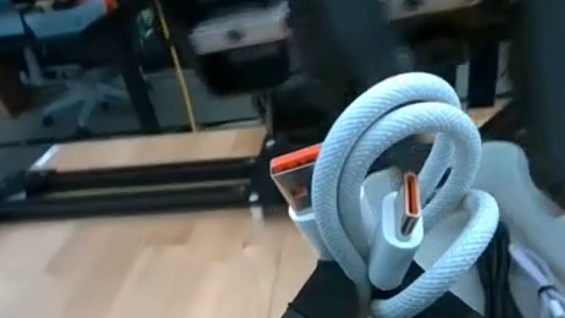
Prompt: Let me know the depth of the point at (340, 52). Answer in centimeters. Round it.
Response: 13 cm.

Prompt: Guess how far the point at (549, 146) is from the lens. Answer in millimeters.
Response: 103 mm.

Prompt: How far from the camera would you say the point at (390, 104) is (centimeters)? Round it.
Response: 8 cm.

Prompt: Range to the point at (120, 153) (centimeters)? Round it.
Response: 65 cm.

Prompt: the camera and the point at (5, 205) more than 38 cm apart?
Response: Yes.

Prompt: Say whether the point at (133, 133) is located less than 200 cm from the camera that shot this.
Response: No.

